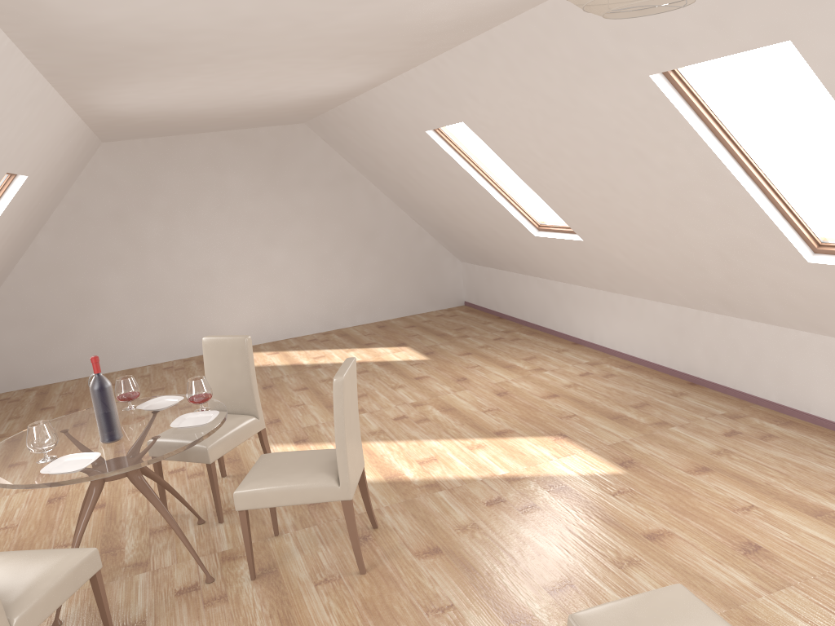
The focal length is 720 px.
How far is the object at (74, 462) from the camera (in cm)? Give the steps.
Edge pixels: (43, 467), (97, 458)
Physical size ≈ 25.1 cm
Size in the image = √((97 − 43)² + (467 − 458)²) = 55 px
Depth = focal length × physical size ÷ size in the image = 720 × 25.1 ÷ 55 = 328.6 cm
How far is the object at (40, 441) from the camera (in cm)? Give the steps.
Edge pixels: (42, 420), (42, 464)
Physical size ≈ 20.8 cm
Size in the image = 464 − 420 = 44 px
Depth = focal length × physical size ÷ size in the image = 720 × 20.8 ÷ 44 = 340.4 cm
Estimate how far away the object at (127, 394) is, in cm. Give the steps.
Edge pixels: (127, 374), (127, 409)
Physical size ≈ 19.9 cm
Size in the image = 409 − 374 = 35 px
Depth = focal length × physical size ÷ size in the image = 720 × 19.9 ÷ 35 = 409.4 cm
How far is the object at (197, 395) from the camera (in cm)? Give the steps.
Edge pixels: (200, 375), (200, 411)
Physical size ≈ 18.9 cm
Size in the image = 411 − 375 = 36 px
Depth = focal length × physical size ÷ size in the image = 720 × 18.9 ÷ 36 = 378.0 cm
